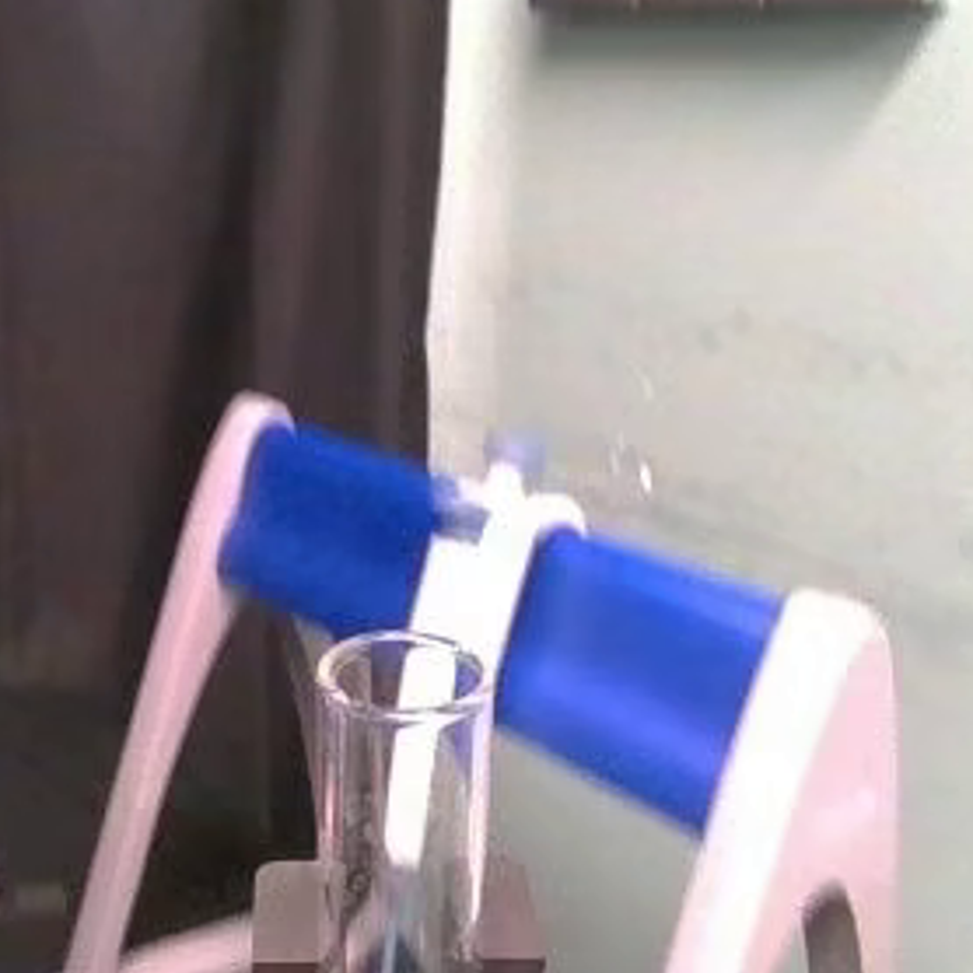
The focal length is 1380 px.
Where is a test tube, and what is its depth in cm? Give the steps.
Location: (400, 894)
Edges: (330, 908), (477, 906)
Span in pixels = √((477 - 330)² + (908 - 906)²) = 147 px
True span ≈ 1.5 cm
Depth = focal length × true span / span in pixels = 1380 × 1.5 / 147 = 14.1 cm
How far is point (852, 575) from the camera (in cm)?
79.5
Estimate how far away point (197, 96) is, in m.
0.888
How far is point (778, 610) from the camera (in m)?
0.384
